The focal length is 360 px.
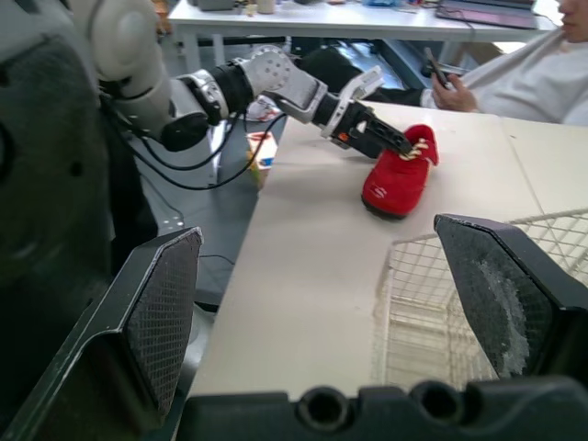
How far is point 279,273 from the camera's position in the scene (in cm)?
40.1

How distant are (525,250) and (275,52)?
439 millimetres

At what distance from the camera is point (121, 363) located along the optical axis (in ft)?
0.203

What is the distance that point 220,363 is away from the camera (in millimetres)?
327

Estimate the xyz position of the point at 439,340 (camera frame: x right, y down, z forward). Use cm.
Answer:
(14.3, 12.0, 35.0)

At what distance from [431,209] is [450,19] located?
45.43 inches

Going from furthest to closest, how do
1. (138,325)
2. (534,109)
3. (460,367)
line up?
(534,109), (460,367), (138,325)

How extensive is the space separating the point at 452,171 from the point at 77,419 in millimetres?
563

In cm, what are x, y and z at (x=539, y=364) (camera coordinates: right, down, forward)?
(4.4, 2.6, 6.3)

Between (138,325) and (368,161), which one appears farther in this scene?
(368,161)

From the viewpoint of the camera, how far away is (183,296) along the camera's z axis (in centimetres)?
8.7

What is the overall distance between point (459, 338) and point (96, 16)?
0.419 m

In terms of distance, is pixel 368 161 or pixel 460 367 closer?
pixel 460 367

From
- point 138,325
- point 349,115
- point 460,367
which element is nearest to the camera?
point 138,325

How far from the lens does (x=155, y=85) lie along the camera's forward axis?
346 mm

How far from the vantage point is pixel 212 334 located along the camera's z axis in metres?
0.346

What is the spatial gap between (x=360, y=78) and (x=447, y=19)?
105.9 cm

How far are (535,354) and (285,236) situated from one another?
1.239 ft

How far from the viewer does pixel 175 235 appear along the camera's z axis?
9.0 centimetres

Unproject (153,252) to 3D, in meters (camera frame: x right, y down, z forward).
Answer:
(-0.031, 0.007, 0.077)

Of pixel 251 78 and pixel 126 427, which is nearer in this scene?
pixel 126 427

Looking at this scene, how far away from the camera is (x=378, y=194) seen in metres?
0.445

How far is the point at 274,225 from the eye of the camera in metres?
0.450
